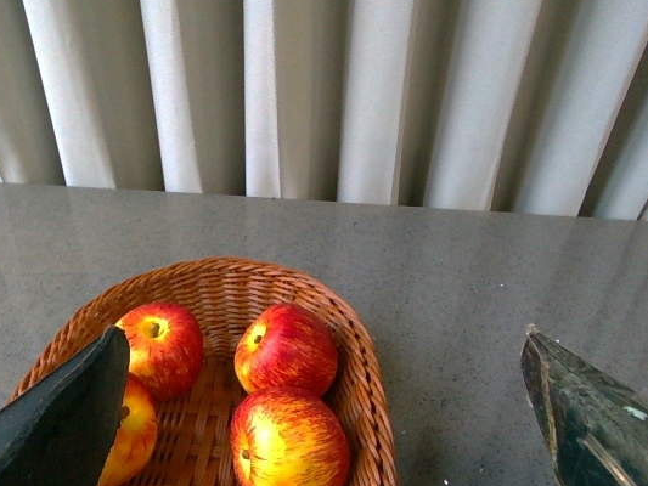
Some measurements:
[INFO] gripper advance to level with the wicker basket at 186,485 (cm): 11.5
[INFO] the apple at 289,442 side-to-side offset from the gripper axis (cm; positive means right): -0.1
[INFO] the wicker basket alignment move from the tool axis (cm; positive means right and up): -6.7, -22.5
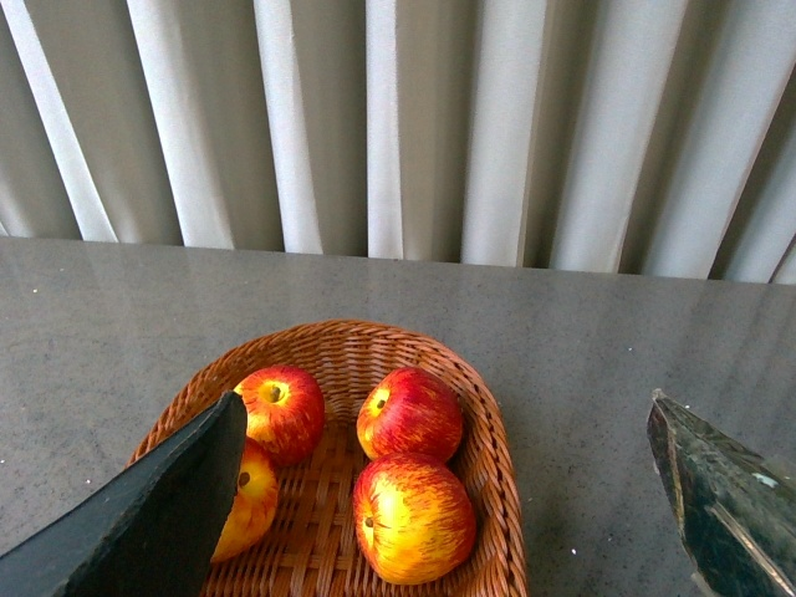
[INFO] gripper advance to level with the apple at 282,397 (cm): 19.2
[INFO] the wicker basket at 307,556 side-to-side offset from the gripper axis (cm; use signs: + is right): -6.5
